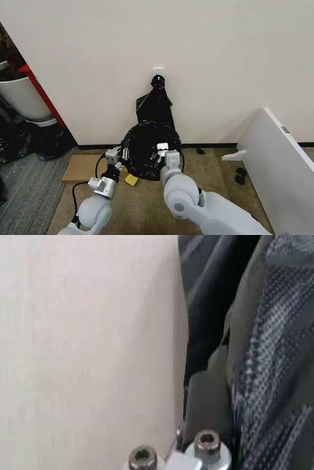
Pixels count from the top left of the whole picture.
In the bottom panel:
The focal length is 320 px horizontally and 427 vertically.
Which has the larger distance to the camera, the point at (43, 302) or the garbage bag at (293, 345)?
the point at (43, 302)
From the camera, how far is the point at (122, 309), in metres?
around 0.357 m
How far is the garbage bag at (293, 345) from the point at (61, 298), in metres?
around 0.294 m
